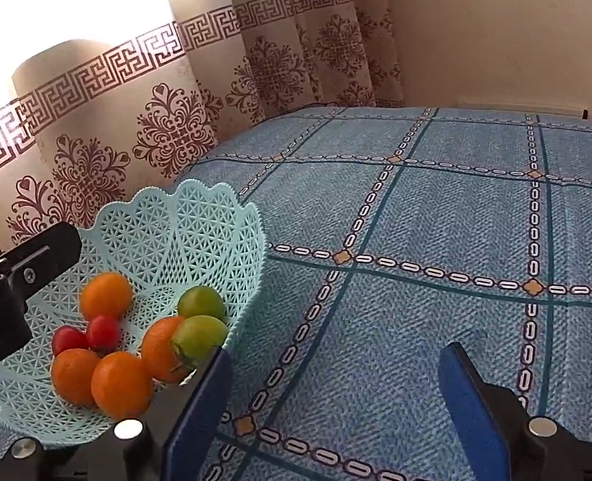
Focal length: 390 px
Input: I need the actual distance from the basket near (188, 225) to point (325, 69), not the on-screen one. Report lengths in centimeters. Leave out the unit.
Output: 63.1
Input: Is the gap between the camera and the basket near (188, 225) smaller than 65 cm?
Output: Yes.
Input: what depth is point (484, 121) at
Report lengths in centimeters. Leave out the unit.
Output: 39.5
Input: Need to know the nearer one: point (325, 69) or point (323, 129).
Output: point (323, 129)
Input: Along the viewing direction, how far away is point (532, 23) (centimeters)? Leave out the unit.
Output: 81.8
Input: Roughly how much farther back than point (333, 399) is point (413, 100) (centimeters)? Leave out the unit.
Output: 97.9
Input: What depth would a depth sensor at the camera report for point (221, 440) (centimeters)? Leave out the unit.
Output: 18.1
Input: Tell me how far it is between point (323, 129) and point (221, 440). Report lengths in centimeters. Leave out the unit.
Output: 36.8
